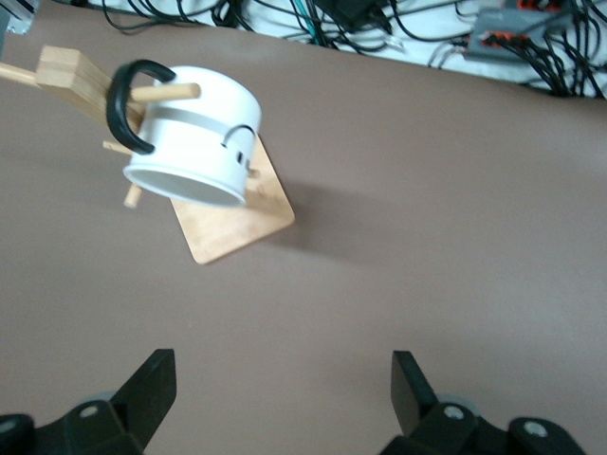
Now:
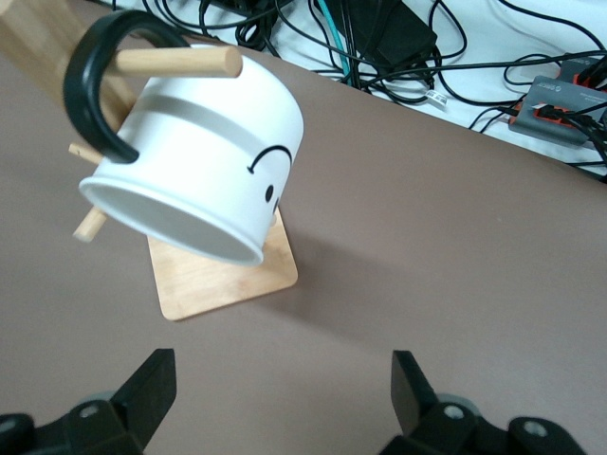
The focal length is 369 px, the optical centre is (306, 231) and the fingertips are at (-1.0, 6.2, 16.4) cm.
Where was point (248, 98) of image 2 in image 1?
[214, 99]
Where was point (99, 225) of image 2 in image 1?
[138, 195]
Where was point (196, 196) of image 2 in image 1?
[193, 167]
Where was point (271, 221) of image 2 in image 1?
[246, 175]
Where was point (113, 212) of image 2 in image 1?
[146, 186]
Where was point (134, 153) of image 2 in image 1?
[151, 147]
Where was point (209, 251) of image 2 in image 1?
[211, 202]
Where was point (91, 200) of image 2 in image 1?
[131, 180]
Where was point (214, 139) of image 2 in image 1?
[198, 130]
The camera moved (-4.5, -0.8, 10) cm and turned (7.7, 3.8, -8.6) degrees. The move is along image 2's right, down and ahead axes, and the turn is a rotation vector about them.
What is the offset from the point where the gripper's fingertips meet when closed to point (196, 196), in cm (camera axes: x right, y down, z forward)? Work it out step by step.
Same point in image 1: (193, 167)
Lens distortion: small, but the shift is too small to rely on once the turn is undone
Depth by eye ≈ 15.1 cm
Right of the camera = (x - centre x) * depth / focal length = (196 - 306) * 15.1 / 369 = -4.5 cm
Down from the camera = (y - centre y) * depth / focal length = (196 - 231) * 15.1 / 369 = -1.4 cm
From the fingertips = (right, down, depth) - fingertips = (-4.5, -1.4, 15.1) - (-1.0, 6.2, 16.4) = (-3.5, -7.6, -1.3) cm
Is that point where the fingertips would close? no
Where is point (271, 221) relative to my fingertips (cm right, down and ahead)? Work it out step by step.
Same point in image 1: (246, 175)
Lens distortion: small
With the camera's turn undone = (246, 175) rotated by (-7.7, -3.8, 8.6) degrees = (227, 214)
Disparity in x = 227 - 271 = -44 px
Pixels from centre = 227 - 306 = -79 px
Depth = (focal length * move right - pixels from centre * move ahead) / disparity = (369 * (-4.5) - (-79) * 10) / (-44) = (-1660.5 - (-790)) / (-44) = -870.5 / (-44) = 19.8 cm
Right of the camera = (x - centre x) * depth / focal length = (271 - 306) * 19.8 / 369 = -1.9 cm
Down from the camera = (y - centre y) * depth / focal length = (221 - 231) * 19.8 / 369 = -0.5 cm
From the fingertips = (right, down, depth) - fingertips = (-1.9, -0.5, 19.8) - (-1.0, 6.2, 16.4) = (-0.9, -6.7, 3.4) cm
Is that point where the fingertips would close? no
